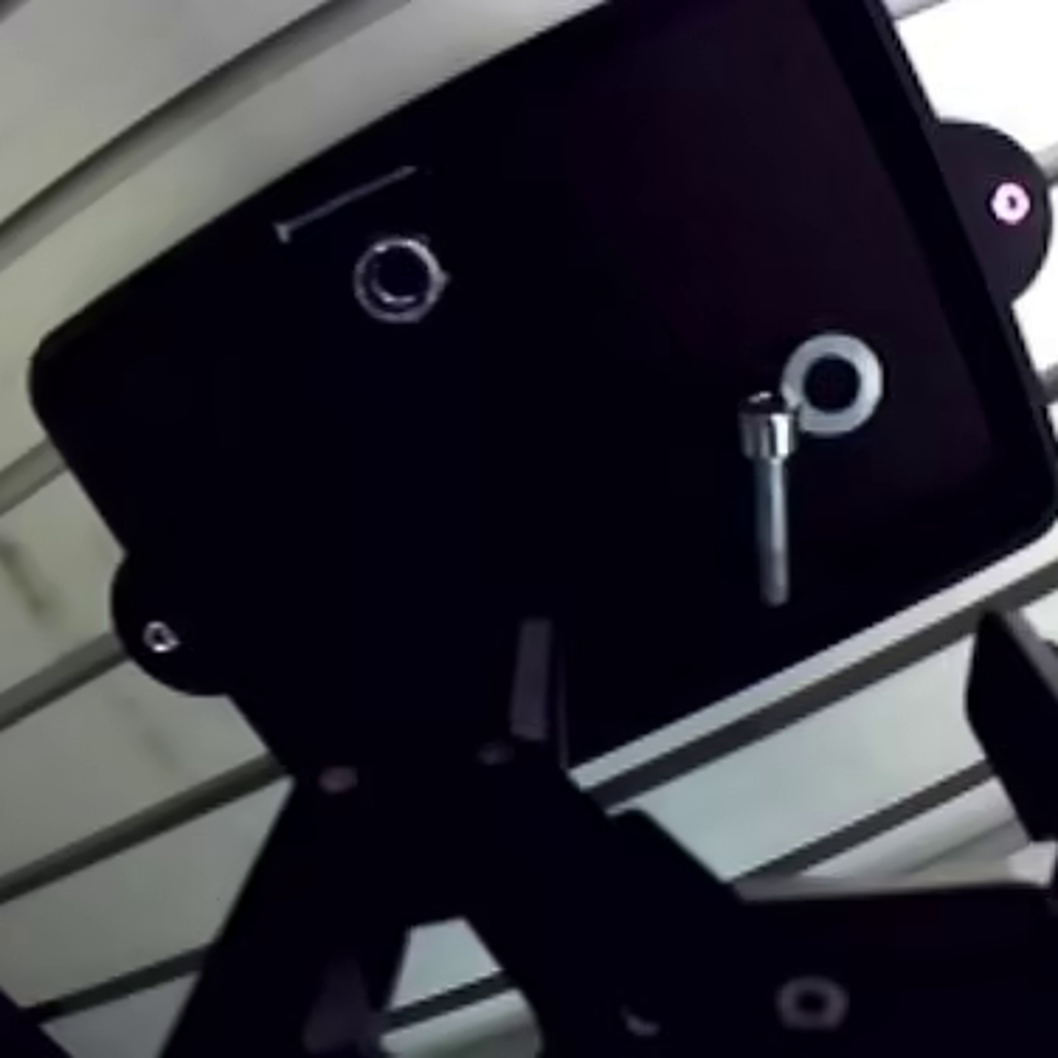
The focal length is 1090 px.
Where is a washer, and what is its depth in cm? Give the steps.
Location: (837, 347)
Edge pixels: (794, 404), (876, 360)
Apparent size = √((876 − 794)² + (404 − 360)²) = 93 px
Actual size ≈ 2.1 cm
Depth = focal length × actual size ÷ apparent size = 1090 × 2.1 ÷ 93 = 24.6 cm
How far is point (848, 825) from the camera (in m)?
0.293
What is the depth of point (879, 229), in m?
0.221
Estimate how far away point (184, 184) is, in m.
0.217
